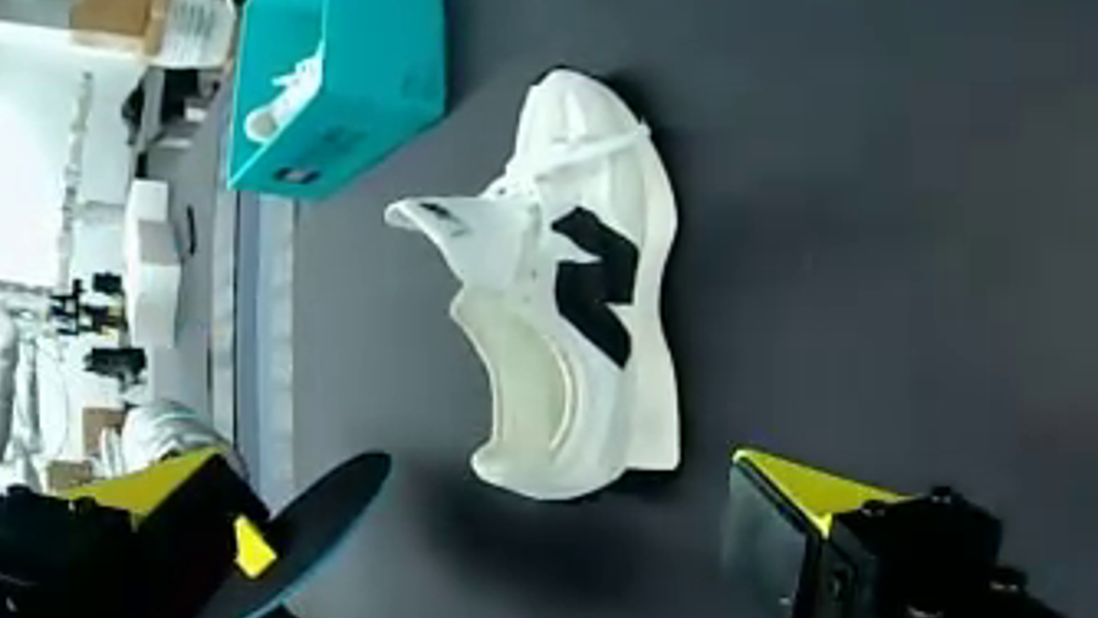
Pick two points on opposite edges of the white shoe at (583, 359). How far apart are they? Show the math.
Actual size ≈ 20.9 cm
Endpoints: (513, 159), (623, 472)
Size in the image = √((623 − 513)² + (472 − 159)²) = 332 px
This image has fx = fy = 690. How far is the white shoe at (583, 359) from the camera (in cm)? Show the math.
Depth = focal length × actual size ÷ size in the image = 690 × 20.9 ÷ 332 = 43.4 cm
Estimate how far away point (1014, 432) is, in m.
0.238
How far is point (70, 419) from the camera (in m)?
3.764
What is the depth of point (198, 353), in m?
1.697
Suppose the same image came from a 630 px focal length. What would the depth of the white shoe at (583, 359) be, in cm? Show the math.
Depth = focal length × actual size ÷ size in the image = 630 × 20.9 ÷ 332 = 39.7 cm
